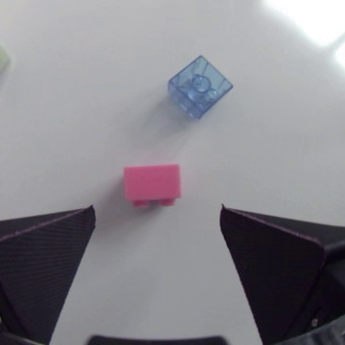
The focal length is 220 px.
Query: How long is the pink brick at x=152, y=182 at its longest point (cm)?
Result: 3.1 centimetres
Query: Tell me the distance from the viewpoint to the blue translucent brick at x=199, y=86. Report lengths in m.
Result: 0.135 metres
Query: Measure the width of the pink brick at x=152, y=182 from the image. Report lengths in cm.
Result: 2.0 centimetres
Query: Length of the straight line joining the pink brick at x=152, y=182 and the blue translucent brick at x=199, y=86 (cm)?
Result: 6.9 centimetres
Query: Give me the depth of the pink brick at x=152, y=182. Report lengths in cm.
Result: 11.9 centimetres
